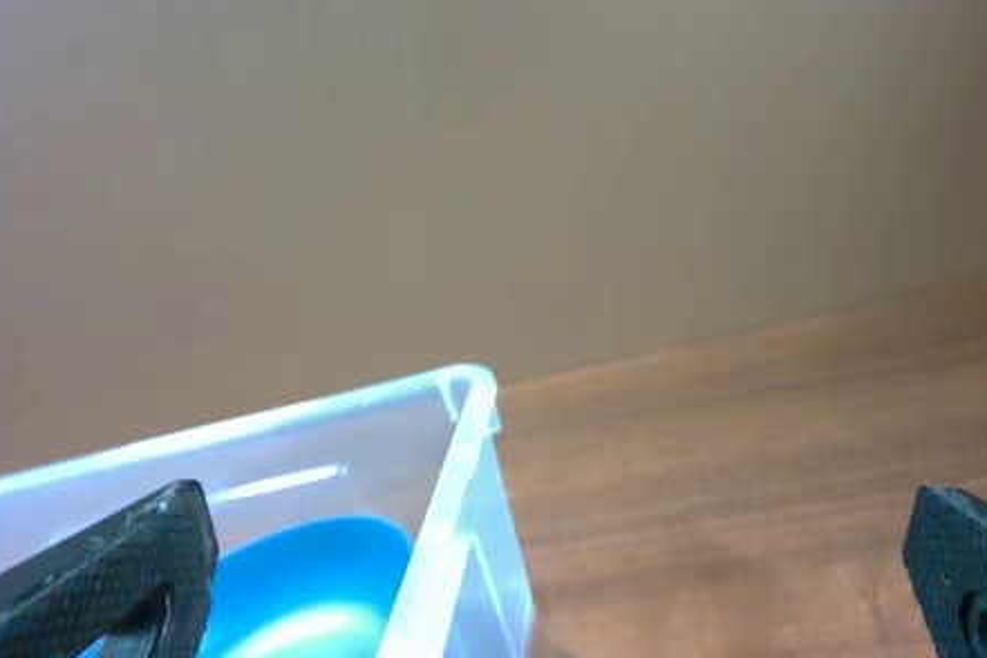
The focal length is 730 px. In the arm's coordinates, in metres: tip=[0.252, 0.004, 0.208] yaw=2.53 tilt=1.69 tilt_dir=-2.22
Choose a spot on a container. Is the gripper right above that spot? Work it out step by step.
Container: at (370, 455)
Going straight down, the gripper lands: below the picture
Error right in the picture ~ -0.155 m
Error up in the picture ~ 0.263 m
Picture right, in the arm's axes = (cos(yaw), sin(yaw)) = (cos(2.53), sin(2.53)) = (-0.819, 0.574)
Picture up, in the arm's axes = (-sin(yaw), cos(yaw)) = (-0.574, -0.819)
Move = error right * picture right + error up * picture up = -0.155 * (-0.819, 0.574) + 0.263 * (-0.574, -0.819) = (-0.024, -0.304) m
New position = tip + move = (0.252, 0.004) + (-0.024, -0.304) = (0.228, -0.300) m
Length of the move = sqrt((-0.024)**2 + (-0.304)**2) = 0.305 m
Lined up (within 0.02 m)? 0.305 >= 0.02, so no
